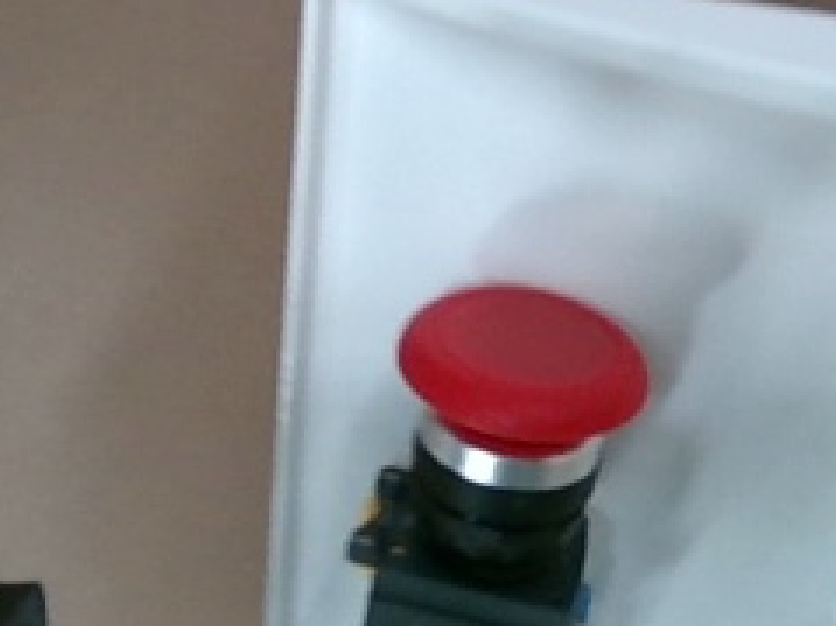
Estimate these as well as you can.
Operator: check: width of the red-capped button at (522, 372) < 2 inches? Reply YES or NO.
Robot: YES
